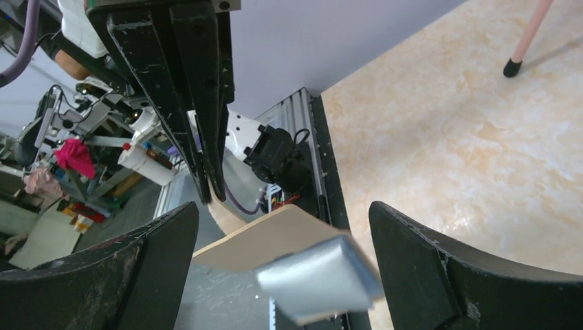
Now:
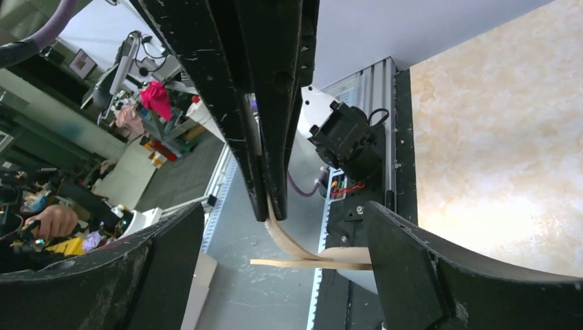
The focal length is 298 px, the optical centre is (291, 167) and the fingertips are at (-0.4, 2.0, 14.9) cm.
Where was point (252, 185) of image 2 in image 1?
[195, 170]
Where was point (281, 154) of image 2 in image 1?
[215, 141]
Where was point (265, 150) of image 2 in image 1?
[202, 141]
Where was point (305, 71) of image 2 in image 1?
[228, 89]
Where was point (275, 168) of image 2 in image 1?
[211, 153]
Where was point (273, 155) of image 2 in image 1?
[209, 143]
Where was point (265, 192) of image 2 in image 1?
[206, 175]
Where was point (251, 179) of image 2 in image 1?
[194, 164]
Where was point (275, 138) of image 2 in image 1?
[209, 129]
